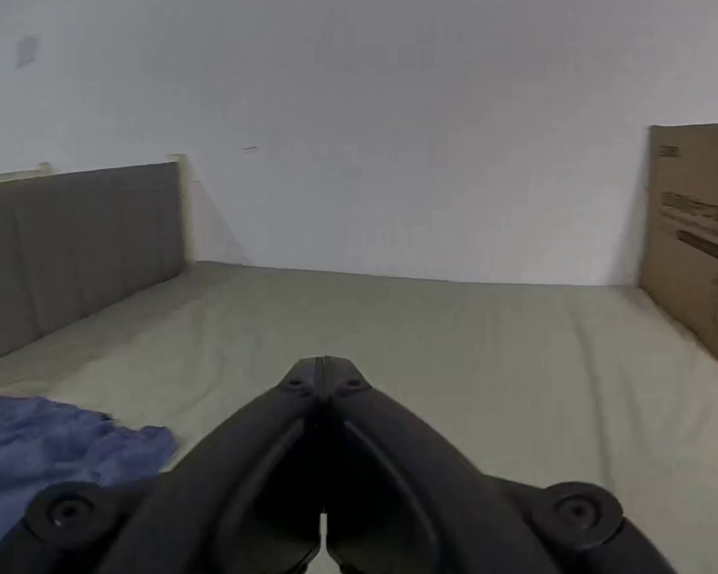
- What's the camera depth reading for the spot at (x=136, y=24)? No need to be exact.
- 959 mm.
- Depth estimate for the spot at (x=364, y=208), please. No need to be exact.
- 1068 mm.
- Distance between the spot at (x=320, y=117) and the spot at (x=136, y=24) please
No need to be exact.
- 870 mm.
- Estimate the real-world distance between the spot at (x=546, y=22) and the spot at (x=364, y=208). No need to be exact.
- 775 mm.
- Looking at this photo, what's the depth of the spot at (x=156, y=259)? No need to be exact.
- 1008 mm.
